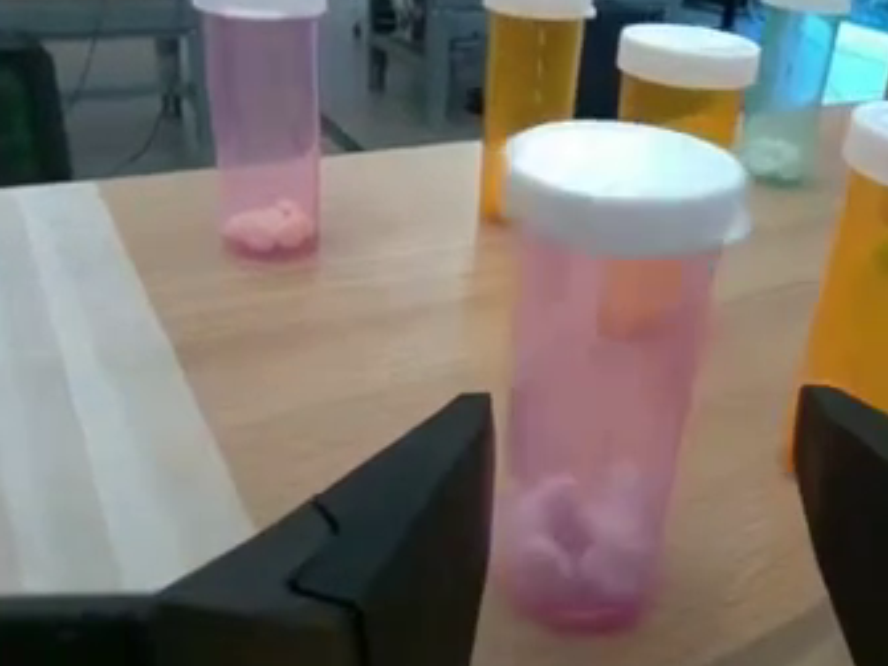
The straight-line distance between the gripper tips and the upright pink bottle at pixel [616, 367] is 1.1cm.
